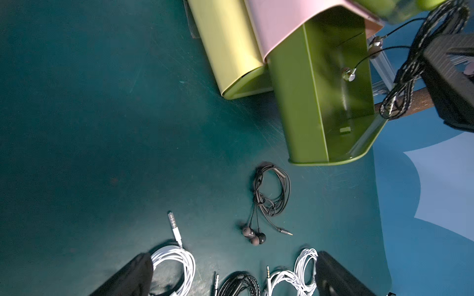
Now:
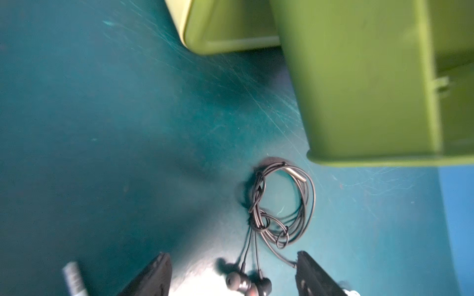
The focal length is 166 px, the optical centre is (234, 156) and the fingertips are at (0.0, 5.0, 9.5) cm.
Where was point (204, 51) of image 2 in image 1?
[231, 98]
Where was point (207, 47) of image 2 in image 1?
[233, 96]
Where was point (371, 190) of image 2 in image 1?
[326, 186]
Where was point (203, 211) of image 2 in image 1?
[229, 192]
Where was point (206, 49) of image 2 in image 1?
[232, 97]
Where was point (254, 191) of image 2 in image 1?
[256, 181]
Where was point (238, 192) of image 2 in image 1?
[247, 182]
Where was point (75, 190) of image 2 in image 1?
[170, 175]
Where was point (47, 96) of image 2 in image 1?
[156, 123]
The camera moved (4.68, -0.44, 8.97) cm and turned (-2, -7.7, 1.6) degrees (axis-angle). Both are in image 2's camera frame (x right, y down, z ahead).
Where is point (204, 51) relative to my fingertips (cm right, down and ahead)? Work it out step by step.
Same point in image 1: (231, 98)
Lens distortion: small
With the camera's turn undone = (231, 98) rotated by (2, 7.7, -1.6) degrees = (252, 91)
Disparity in x = 252 - 204 = 48 px
Pixels from centre = 252 - 234 = 18 px
Depth = (focal length × move right - pixels from centre × move ahead) / disparity = (166 × 4.68 - 18 × 8.97) / 48 = (776.88 - 161.46) / 48 = 615.42 / 48 = 12.8 cm
Right of the camera ≈ -2.3 cm
Down from the camera ≈ -7.6 cm
From the fingertips = (right, down, depth) - fingertips = (-2.3, -7.6, 12.8) - (0.0, 5.0, 9.5) = (-2.3, -12.6, 3.3) cm
Would the fingertips close on that exact spot? no
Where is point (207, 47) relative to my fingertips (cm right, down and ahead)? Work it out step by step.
Same point in image 1: (233, 96)
Lens distortion: small
With the camera's turn undone = (233, 96) rotated by (2, 7.7, -1.6) degrees = (254, 89)
Disparity in x = 254 - 207 = 47 px
Pixels from centre = 254 - 234 = 20 px
Depth = (focal length × move right - pixels from centre × move ahead) / disparity = (166 × 4.68 - 20 × 8.97) / 47 = (776.88 - 179.4) / 47 = 597.48 / 47 = 12.7 cm
Right of the camera ≈ -2.1 cm
Down from the camera ≈ -7.9 cm
From the fingertips = (right, down, depth) - fingertips = (-2.1, -7.9, 12.7) - (0.0, 5.0, 9.5) = (-2.1, -12.9, 3.2) cm
Would the fingertips close on that exact spot? no
